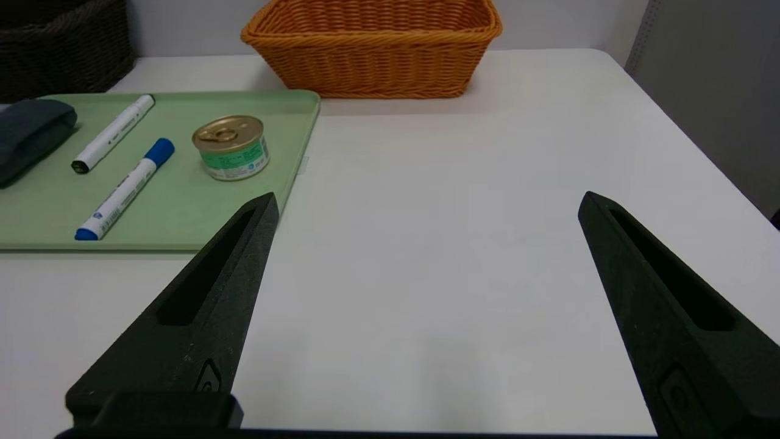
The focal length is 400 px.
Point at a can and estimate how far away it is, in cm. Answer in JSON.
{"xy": [231, 147], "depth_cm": 35.3}
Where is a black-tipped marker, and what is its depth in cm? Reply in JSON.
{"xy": [113, 132], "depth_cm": 42.8}
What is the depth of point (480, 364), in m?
0.24
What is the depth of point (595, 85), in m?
0.51
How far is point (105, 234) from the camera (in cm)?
32.8
